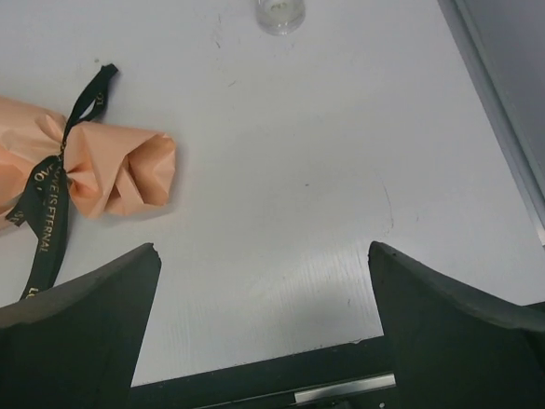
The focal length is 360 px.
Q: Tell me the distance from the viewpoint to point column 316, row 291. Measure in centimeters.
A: 40.1
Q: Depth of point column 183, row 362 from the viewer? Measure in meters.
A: 0.404
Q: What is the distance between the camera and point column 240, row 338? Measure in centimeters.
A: 40.1
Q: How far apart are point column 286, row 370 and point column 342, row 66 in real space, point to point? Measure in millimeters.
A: 367
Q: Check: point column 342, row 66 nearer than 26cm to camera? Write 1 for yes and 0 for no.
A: 0
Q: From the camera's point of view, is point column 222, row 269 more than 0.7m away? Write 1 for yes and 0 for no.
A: 0
